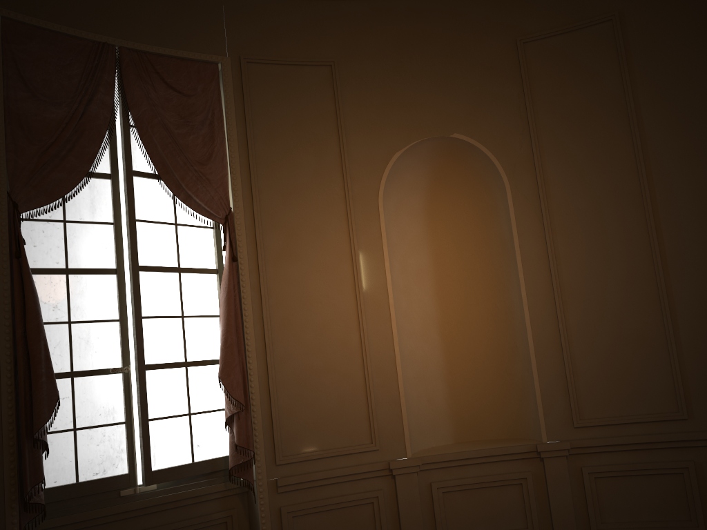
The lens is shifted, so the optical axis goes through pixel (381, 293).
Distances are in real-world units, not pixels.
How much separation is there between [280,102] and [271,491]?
2.66m

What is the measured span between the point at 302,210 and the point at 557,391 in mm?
2161

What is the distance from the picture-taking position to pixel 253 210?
416 cm

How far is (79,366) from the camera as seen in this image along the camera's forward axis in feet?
12.0

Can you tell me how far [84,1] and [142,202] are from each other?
1281mm

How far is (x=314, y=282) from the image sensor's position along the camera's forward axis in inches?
166

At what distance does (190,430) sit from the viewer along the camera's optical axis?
3.90 metres

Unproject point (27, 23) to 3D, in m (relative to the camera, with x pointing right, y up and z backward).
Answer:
(-2.06, 1.58, -3.57)

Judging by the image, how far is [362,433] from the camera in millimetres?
4149

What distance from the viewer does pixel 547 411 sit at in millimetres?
4189

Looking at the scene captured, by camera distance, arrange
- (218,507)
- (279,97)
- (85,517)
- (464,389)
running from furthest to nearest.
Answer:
(464,389) > (279,97) > (218,507) > (85,517)

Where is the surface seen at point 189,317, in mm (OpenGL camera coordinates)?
(-1265, -157, -4030)

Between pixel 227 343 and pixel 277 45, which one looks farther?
pixel 277 45

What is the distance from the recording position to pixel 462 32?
4.57 metres

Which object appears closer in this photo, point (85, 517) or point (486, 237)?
point (85, 517)

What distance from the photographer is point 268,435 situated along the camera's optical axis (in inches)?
156

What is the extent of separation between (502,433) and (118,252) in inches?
117

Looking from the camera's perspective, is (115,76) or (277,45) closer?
(115,76)

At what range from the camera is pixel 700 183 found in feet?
13.1

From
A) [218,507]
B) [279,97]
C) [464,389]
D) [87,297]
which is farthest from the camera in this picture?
[464,389]

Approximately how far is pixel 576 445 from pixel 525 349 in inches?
28.6

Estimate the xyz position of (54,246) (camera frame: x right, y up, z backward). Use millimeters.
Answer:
(-1964, 284, -3679)

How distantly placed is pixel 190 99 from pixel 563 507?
3671 mm
